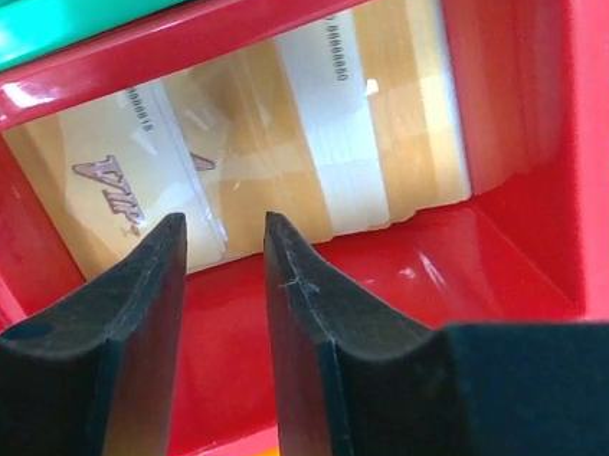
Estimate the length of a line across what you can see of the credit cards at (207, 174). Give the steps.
True size ≈ 14.2 cm
Endpoints: (57, 228), (453, 87)
Size in the image = √((453 − 57)² + (228 − 87)²) = 420 px
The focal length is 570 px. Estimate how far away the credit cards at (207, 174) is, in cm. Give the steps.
Depth = focal length × true size ÷ size in the image = 570 × 14.2 ÷ 420 = 19.3 cm
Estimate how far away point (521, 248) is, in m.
0.171
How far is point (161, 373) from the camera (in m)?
0.105
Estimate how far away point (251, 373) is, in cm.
17.0
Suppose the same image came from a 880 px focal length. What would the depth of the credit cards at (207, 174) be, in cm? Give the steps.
Depth = focal length × true size ÷ size in the image = 880 × 14.2 ÷ 420 = 29.8 cm
